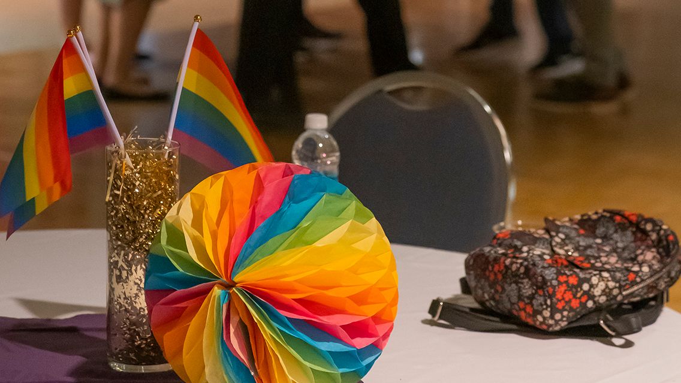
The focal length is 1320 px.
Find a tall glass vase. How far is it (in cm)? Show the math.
Location: (132, 244)
Opposite edges: (128, 369), (142, 138)
Apparent size = sqrt((142 - 128)^2 + (369 - 138)^2) = 231 px
Actual size: about 24.2 cm
Distance = focal length * actual size / apparent size = 1320 * 24.2 / 231 = 138.3 cm
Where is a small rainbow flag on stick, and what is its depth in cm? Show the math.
Location: (211, 110)
Opposite edges: (194, 16), (232, 168)
Apparent size = sqrt((232 - 194)^2 + (168 - 16)^2) = 157 px
Actual size: about 17.8 cm
Distance = focal length * actual size / apparent size = 1320 * 17.8 / 157 = 149.7 cm
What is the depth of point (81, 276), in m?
1.713
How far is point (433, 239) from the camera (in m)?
2.162
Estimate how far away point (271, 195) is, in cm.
131.5
